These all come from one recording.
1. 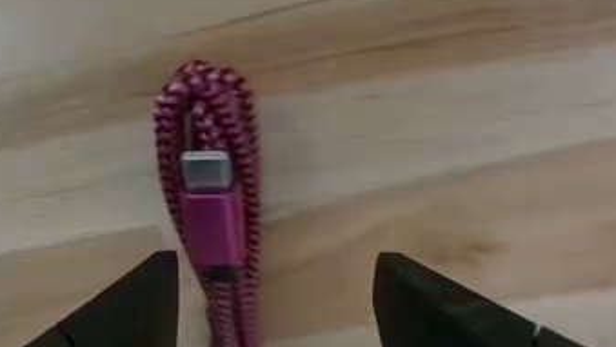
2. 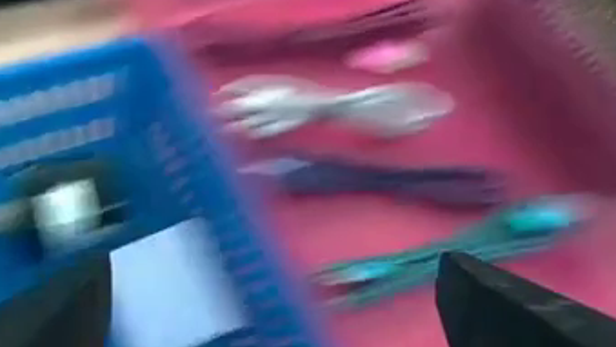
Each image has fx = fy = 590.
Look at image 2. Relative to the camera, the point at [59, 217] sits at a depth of twenty-four centimetres.
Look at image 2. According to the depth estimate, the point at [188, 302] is twenty-four centimetres from the camera.
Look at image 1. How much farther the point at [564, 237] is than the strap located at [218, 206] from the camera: five centimetres.
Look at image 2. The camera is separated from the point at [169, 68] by twenty-five centimetres.
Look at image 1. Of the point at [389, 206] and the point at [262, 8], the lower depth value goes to the point at [262, 8].
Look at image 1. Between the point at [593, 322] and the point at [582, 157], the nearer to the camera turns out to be the point at [582, 157].
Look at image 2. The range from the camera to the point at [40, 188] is twenty-four centimetres.
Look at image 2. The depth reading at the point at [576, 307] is nine centimetres.
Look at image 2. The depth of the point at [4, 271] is twenty-three centimetres.
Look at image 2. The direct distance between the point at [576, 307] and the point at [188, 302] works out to eighteen centimetres.
